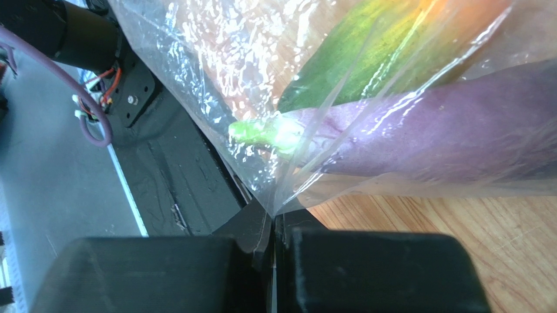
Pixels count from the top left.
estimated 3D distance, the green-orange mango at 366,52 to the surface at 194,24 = 0.153 metres
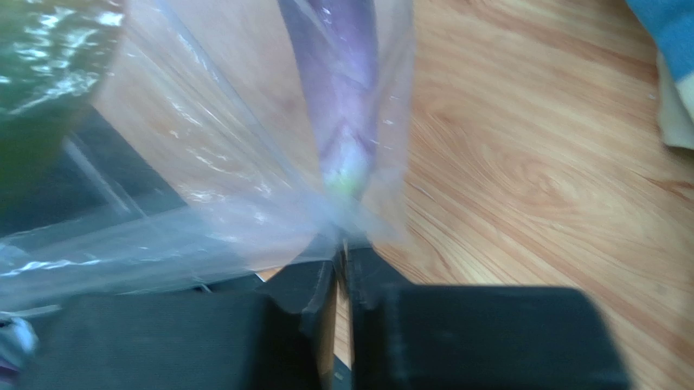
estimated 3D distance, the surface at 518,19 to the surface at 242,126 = 0.232 metres
